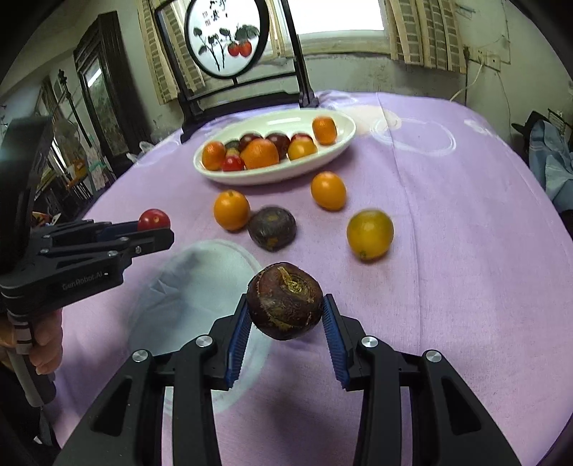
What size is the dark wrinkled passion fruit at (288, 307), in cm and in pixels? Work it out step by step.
Real span ≈ 3.9 cm
Opposite edges: (264, 268), (304, 333)
Apparent span = √((304 - 264)² + (333 - 268)²) = 76 px
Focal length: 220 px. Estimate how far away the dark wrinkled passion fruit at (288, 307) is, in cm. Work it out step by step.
Distance from the camera = focal length × real span / apparent span = 220 × 3.9 / 76 = 11.3 cm
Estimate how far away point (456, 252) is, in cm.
14.9
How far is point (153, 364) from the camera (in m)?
0.060
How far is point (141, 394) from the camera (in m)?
0.044
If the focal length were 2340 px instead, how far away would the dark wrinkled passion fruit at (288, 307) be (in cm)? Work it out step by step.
Distance from the camera = focal length × real span / apparent span = 2340 × 3.9 / 76 = 120.1 cm
